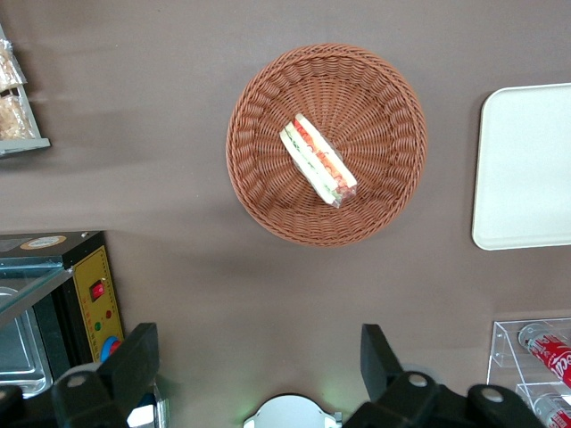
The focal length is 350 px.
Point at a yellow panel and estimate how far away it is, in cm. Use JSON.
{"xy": [94, 299], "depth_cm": 56.0}
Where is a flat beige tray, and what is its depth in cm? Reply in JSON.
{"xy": [526, 170], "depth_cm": 56.7}
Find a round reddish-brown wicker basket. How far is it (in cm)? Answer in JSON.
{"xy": [268, 197], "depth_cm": 56.4}
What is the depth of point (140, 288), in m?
0.63
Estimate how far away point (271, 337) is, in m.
0.66
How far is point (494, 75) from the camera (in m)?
0.53
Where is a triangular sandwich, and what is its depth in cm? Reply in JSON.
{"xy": [318, 160], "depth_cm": 47.4}
